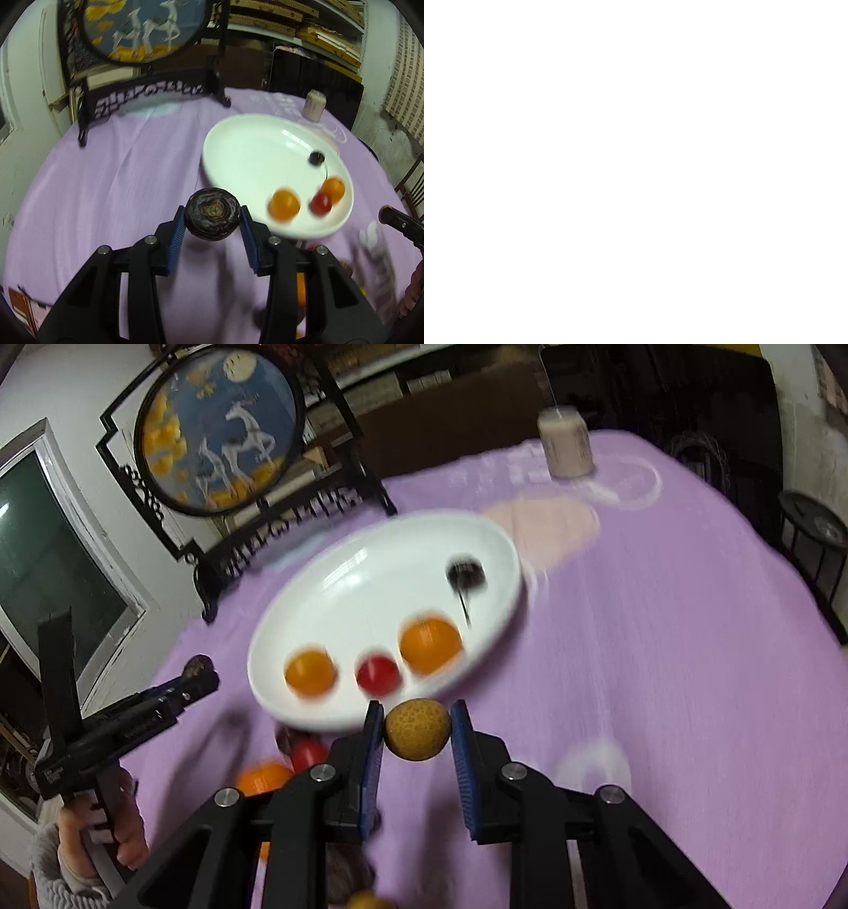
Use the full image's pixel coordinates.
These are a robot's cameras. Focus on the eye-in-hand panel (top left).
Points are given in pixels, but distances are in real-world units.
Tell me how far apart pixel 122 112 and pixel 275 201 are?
0.40 m

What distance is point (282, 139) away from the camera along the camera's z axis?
0.30 metres

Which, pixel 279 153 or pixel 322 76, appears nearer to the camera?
pixel 279 153

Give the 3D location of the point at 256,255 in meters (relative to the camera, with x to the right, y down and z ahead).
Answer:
(0.021, 0.042, 0.068)

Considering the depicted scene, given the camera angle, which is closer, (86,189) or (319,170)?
(86,189)

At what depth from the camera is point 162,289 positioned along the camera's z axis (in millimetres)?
121

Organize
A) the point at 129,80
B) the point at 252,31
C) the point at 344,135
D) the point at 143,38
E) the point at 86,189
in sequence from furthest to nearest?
the point at 252,31, the point at 344,135, the point at 129,80, the point at 143,38, the point at 86,189

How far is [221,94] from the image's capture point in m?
0.41

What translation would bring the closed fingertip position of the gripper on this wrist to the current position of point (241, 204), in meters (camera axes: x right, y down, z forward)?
(0.035, 0.008, 0.060)

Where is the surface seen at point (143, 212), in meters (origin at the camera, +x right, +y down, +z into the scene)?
(-0.083, 0.054, 0.181)

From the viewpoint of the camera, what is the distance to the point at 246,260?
0.492 ft

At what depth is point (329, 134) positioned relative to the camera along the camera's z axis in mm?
367

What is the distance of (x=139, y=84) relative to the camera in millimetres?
320

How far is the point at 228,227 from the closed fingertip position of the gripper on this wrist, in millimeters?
30

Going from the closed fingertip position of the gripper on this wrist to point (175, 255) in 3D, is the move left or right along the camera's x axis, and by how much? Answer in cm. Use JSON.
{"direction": "left", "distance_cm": 2.0}

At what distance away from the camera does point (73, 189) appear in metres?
0.19

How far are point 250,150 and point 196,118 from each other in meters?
0.15

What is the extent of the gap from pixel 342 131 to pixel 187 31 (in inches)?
20.81

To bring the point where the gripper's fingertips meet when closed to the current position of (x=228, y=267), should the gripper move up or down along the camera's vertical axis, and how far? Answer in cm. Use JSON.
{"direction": "down", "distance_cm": 6.8}

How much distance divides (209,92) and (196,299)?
471mm

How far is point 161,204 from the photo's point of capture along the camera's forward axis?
192 millimetres

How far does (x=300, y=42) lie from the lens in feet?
2.60

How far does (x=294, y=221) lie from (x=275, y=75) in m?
1.03

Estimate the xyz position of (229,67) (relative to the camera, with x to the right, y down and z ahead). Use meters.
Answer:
(0.115, -0.663, 0.919)

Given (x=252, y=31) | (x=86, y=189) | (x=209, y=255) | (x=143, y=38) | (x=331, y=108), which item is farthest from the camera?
(x=331, y=108)

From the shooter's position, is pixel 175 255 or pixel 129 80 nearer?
pixel 175 255

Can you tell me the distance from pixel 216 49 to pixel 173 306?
1156 millimetres
